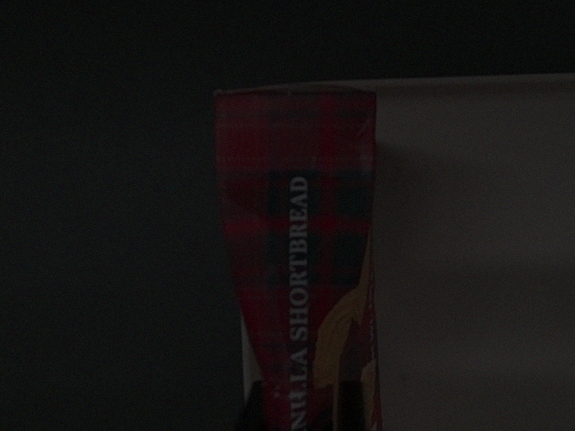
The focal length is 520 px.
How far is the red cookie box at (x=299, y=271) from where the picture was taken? approx. 12.9 cm
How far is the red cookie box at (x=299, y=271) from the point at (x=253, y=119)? approx. 3.9 cm
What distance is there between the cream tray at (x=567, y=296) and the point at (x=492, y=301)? approx. 3.4 cm
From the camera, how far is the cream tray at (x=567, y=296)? approx. 21.8 cm
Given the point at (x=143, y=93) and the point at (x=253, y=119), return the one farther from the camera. the point at (x=143, y=93)
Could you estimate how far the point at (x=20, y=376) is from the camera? approx. 24.7 cm
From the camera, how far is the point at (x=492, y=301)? approx. 22.1 cm
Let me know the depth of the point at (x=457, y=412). approx. 22.3 cm
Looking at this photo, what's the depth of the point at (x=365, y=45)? approx. 23.0 cm
